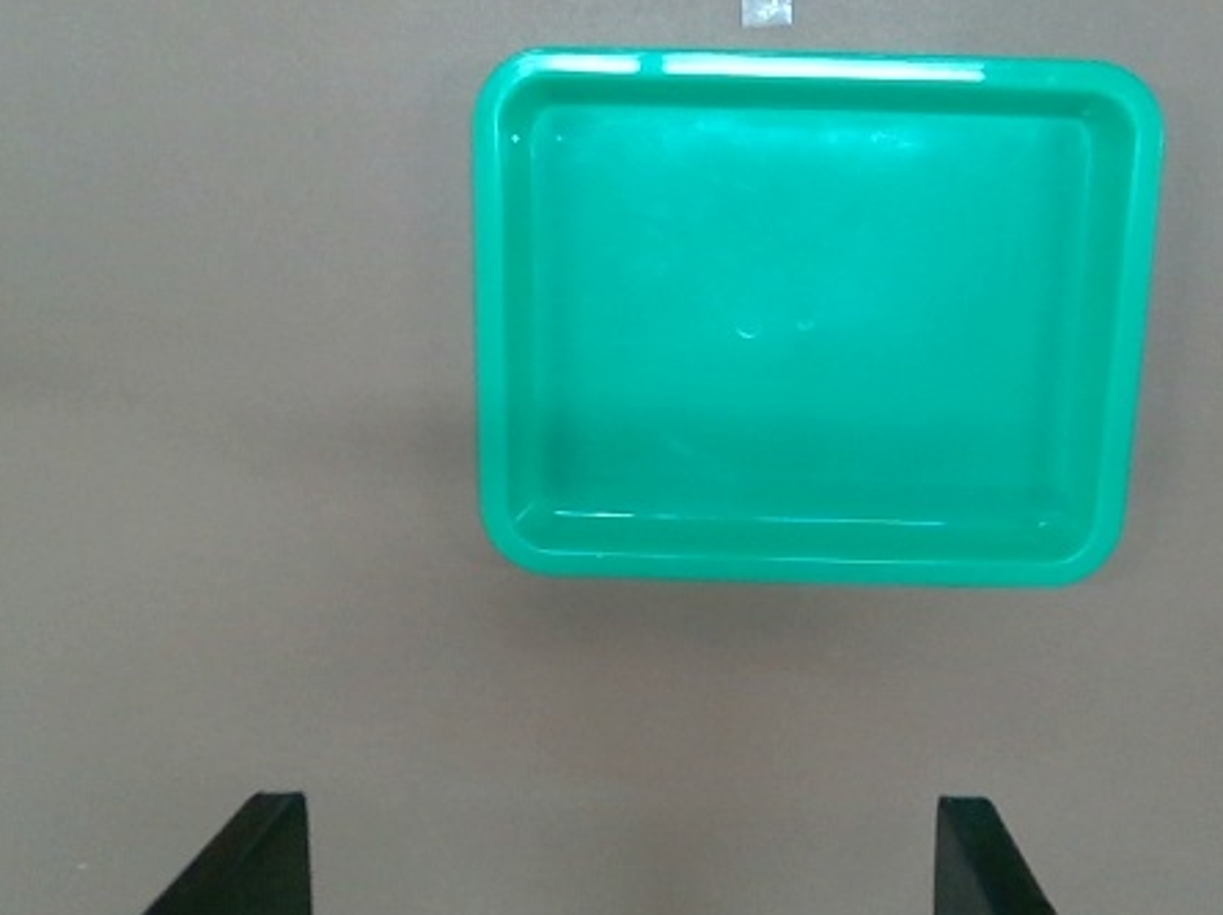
The estimated width of the green tray is 33 cm.
